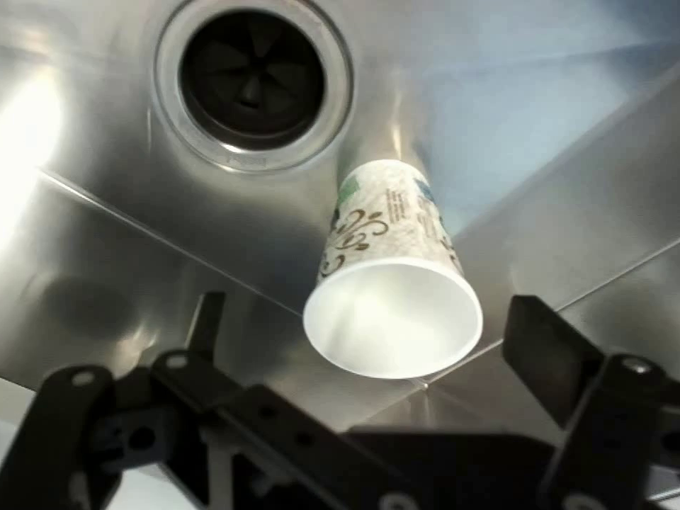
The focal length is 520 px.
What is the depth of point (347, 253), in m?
0.256
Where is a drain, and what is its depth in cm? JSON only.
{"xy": [253, 78], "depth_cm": 32.2}
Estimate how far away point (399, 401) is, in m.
0.458
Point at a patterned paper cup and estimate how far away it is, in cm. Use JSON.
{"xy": [387, 234], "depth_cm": 25.7}
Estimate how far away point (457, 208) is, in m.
0.356
